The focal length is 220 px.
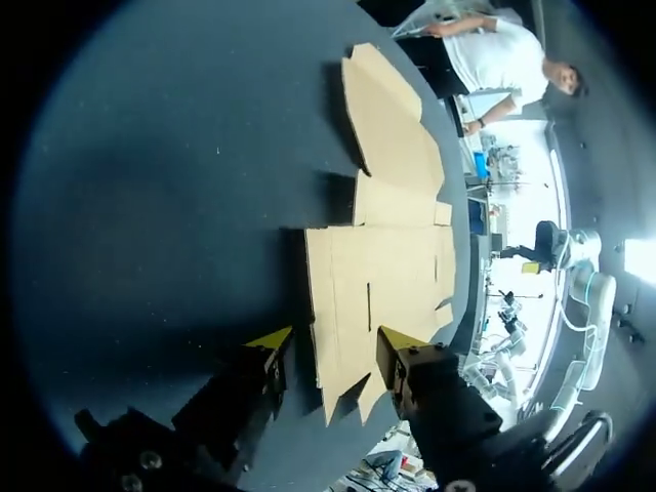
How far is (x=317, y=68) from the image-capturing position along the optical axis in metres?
0.126

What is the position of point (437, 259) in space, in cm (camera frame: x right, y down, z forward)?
(16.3, 1.1, 32.6)

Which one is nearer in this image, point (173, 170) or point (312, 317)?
point (173, 170)

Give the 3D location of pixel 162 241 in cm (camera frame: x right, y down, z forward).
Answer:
(-7.3, -0.5, 6.8)

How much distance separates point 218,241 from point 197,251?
0.038 ft

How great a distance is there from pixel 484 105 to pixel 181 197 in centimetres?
439.3

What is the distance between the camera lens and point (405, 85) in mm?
247

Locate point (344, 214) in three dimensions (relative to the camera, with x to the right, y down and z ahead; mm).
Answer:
(6, -28, 154)

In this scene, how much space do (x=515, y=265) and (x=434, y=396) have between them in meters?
4.486

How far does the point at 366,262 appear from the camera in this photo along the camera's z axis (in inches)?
6.80

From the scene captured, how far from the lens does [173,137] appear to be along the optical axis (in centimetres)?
6.6

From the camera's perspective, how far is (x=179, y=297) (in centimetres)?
7.4

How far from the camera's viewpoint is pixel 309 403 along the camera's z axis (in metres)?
0.128

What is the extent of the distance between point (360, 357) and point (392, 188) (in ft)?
0.528

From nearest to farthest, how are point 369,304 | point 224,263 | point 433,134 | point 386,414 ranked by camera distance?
point 224,263, point 369,304, point 386,414, point 433,134

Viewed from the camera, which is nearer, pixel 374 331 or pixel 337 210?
pixel 337 210

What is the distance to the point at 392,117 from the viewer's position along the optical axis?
0.212 m

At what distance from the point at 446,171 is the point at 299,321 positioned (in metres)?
0.457

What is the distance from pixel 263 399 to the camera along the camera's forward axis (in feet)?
0.198

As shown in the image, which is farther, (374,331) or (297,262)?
(374,331)

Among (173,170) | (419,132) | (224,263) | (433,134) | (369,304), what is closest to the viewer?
(173,170)

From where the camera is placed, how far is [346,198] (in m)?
0.155

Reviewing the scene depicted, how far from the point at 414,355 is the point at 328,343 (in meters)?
0.075
